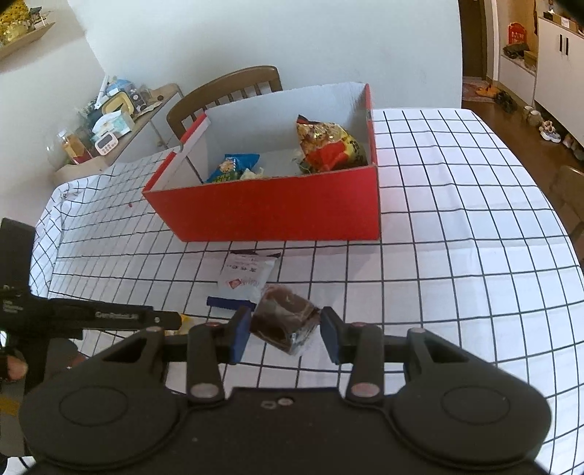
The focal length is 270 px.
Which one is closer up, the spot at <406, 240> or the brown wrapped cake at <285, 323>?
The brown wrapped cake at <285, 323>.
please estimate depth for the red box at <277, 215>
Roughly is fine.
0.29 m.
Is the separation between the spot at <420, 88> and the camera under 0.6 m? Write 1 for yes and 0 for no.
0
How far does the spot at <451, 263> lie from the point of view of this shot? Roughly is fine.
0.25 m.
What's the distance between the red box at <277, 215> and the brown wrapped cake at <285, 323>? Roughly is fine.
0.17 m.
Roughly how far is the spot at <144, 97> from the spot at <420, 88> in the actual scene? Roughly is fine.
1.26 m.
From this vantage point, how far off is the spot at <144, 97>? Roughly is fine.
0.99 m.
